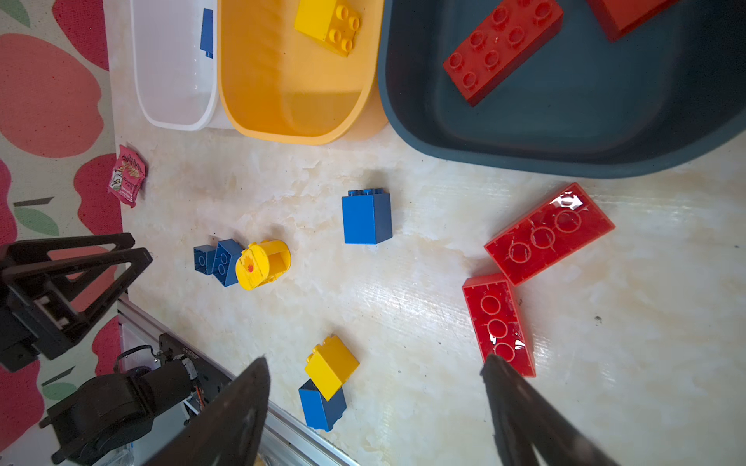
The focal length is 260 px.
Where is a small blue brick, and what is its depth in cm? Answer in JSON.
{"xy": [322, 411], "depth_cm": 26.3}
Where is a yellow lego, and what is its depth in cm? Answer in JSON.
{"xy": [332, 364], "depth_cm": 25.7}
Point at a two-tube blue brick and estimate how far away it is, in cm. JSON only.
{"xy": [366, 204], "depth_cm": 21.2}
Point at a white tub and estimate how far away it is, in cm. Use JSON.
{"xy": [175, 70], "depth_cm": 33.0}
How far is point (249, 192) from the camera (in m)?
0.330
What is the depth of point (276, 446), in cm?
36.0
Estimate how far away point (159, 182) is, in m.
0.440
